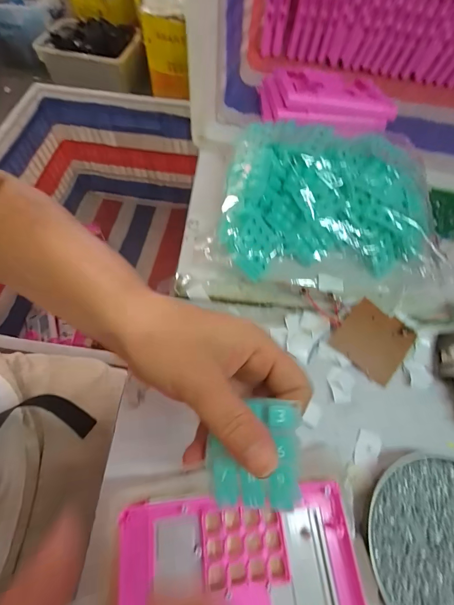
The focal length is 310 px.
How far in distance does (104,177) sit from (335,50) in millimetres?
955

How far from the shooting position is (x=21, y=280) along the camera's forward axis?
254mm

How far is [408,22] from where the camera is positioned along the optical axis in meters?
0.504

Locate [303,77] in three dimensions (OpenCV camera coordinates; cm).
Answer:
(12.1, -35.6, 49.2)

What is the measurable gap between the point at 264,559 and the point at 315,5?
76.0 centimetres

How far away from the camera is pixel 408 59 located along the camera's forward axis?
545mm

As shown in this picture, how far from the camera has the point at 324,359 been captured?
33.1 centimetres

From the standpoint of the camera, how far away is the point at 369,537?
249 millimetres

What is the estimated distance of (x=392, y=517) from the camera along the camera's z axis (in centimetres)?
26.1

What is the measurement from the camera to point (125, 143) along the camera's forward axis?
110.2 cm

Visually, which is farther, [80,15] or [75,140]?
[80,15]

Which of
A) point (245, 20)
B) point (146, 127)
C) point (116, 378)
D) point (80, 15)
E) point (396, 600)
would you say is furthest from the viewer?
point (80, 15)

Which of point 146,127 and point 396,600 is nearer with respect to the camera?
point 396,600

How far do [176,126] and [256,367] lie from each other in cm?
103.9

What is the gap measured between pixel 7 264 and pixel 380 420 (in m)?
0.364

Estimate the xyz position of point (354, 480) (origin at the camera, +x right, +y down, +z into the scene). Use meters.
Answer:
(0.114, 0.159, 0.278)

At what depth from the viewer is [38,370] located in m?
0.408

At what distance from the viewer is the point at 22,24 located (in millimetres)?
1617

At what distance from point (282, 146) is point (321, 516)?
359 millimetres

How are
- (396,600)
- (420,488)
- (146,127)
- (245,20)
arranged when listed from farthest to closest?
(146,127)
(245,20)
(420,488)
(396,600)

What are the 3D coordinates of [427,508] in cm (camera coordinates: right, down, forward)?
(17.1, 17.6, 26.6)

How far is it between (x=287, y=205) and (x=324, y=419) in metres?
0.238
